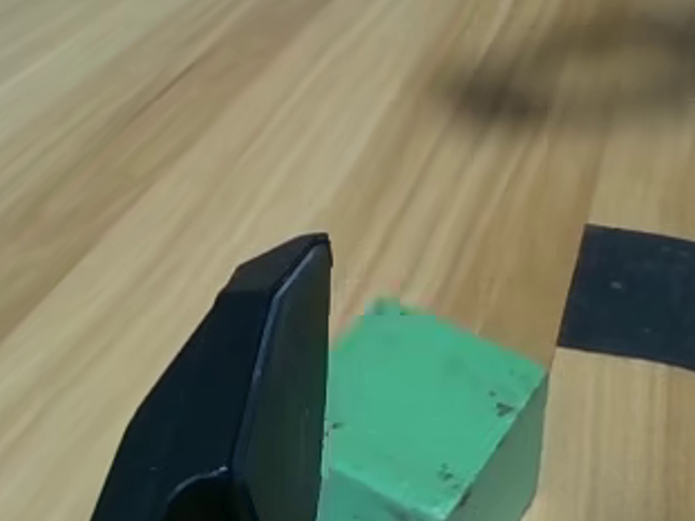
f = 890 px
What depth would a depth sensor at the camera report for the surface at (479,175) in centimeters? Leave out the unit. 28.9
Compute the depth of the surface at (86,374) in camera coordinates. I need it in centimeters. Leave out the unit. 22.9
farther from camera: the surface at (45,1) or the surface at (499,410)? surface at (45,1)
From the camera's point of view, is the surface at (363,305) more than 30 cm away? No.
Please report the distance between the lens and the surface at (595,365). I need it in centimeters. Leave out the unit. 22.0
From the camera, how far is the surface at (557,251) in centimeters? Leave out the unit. 25.6
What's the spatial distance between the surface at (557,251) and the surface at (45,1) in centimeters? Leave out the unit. 27.2
